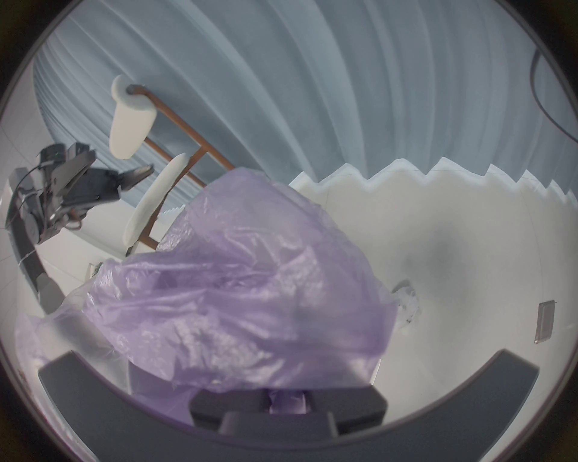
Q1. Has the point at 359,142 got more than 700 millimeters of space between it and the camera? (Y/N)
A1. N.

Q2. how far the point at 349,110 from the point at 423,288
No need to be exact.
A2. 493 millimeters.

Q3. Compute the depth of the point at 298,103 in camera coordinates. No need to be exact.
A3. 366 millimeters.

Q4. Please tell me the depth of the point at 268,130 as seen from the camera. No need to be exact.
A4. 505 millimeters.

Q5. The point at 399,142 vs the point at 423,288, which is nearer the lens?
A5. The point at 423,288.

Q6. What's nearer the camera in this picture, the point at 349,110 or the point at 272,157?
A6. The point at 349,110.

